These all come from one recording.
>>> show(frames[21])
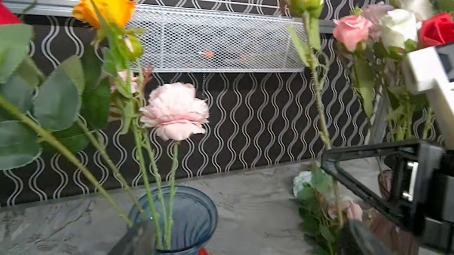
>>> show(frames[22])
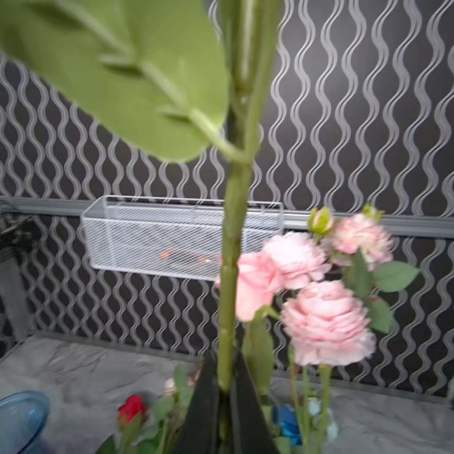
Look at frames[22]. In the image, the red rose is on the left.
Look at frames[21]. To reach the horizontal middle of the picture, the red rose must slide left.
